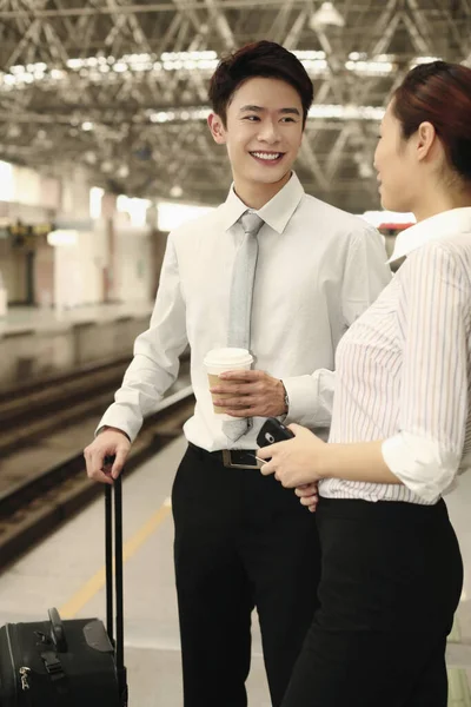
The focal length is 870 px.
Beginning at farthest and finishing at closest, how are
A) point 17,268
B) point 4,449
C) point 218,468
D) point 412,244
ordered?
point 17,268 → point 4,449 → point 218,468 → point 412,244

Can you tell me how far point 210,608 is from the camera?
2162mm

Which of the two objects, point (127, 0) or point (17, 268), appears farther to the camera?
point (17, 268)

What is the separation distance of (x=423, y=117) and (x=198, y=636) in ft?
4.57

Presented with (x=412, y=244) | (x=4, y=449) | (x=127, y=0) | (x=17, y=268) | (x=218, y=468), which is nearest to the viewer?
(x=412, y=244)

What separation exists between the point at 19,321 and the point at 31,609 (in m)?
20.1

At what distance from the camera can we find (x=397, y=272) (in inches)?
57.9

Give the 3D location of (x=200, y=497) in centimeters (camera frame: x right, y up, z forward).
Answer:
(-8, -35, 211)

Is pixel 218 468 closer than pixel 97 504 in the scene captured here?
Yes

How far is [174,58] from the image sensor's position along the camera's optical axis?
1627 centimetres

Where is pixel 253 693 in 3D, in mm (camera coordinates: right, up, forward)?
(71, -1317, 3385)

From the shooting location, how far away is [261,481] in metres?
2.04

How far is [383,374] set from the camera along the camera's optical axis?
1.48 metres

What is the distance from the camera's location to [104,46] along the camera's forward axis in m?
18.6

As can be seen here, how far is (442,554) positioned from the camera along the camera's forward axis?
150cm

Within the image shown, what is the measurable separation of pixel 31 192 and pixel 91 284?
23.3 ft

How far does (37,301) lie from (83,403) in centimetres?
1820

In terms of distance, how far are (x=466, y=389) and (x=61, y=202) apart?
29355 millimetres

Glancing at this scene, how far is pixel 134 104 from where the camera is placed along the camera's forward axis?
16.0 meters

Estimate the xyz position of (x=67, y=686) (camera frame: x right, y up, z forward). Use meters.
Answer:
(-0.39, -0.77, 2.03)

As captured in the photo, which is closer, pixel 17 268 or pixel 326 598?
pixel 326 598

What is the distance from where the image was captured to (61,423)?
1216 cm

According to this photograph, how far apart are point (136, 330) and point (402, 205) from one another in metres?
22.7
